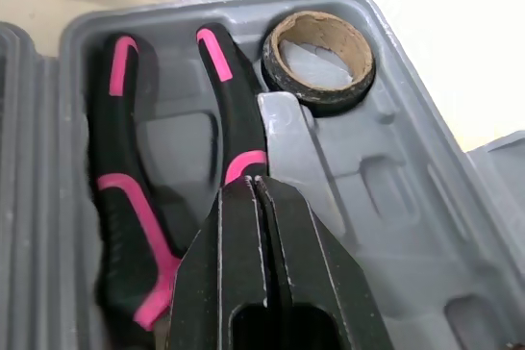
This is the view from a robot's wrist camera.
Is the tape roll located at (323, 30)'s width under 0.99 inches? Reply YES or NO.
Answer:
NO
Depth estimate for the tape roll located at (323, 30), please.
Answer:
139 millimetres
